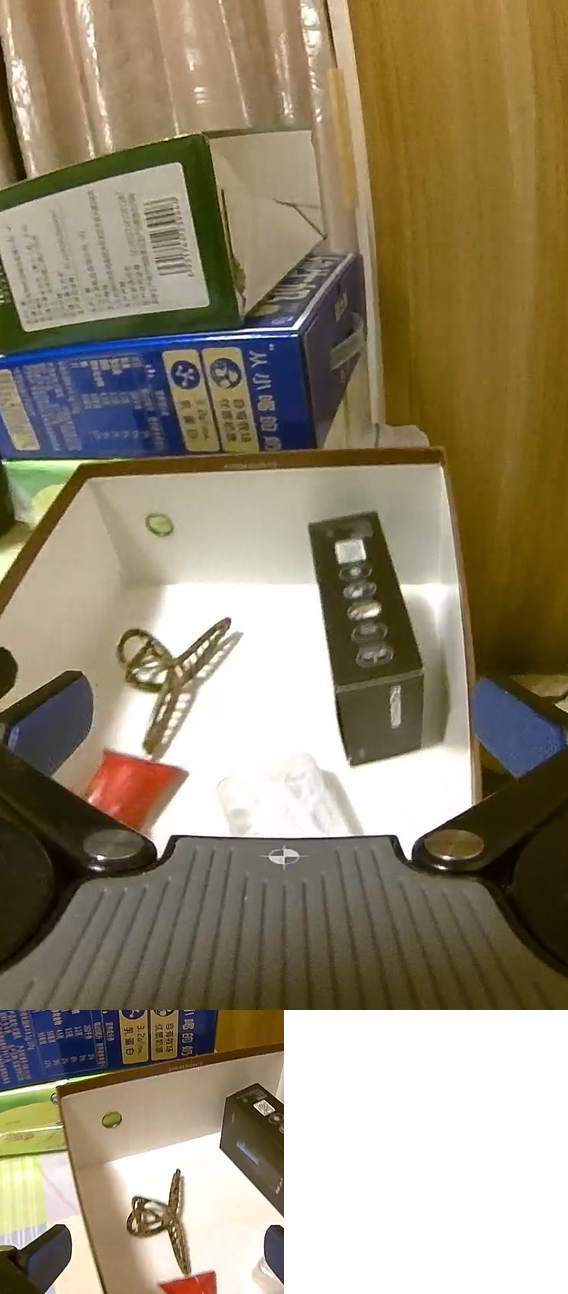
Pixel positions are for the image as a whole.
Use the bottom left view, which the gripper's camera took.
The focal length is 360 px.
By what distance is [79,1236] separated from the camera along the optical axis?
1.109ft

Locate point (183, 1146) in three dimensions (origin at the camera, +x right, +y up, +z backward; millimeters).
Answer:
(47, 7, -402)

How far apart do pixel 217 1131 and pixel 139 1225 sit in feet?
0.494

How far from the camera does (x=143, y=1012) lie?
0.987 feet

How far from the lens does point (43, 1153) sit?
40.6 cm

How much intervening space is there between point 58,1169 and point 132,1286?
158 mm

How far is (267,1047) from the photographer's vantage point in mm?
338

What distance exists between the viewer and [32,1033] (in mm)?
294

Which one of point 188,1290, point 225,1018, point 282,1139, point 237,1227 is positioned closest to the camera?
point 188,1290

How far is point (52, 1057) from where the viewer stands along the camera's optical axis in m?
0.317

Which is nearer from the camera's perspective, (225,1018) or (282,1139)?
(282,1139)

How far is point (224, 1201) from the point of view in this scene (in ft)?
1.164

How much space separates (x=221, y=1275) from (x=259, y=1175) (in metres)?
0.108

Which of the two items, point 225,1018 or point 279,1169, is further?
point 225,1018

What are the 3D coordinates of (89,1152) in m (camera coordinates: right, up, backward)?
(-0.054, 0.000, -0.367)

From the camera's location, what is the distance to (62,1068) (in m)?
0.328

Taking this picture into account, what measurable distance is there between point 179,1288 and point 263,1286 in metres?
0.079

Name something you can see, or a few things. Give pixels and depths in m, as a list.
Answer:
- blue milk carton [79, 1035]: 0.305 m
- black carton [280, 1154]: 0.303 m
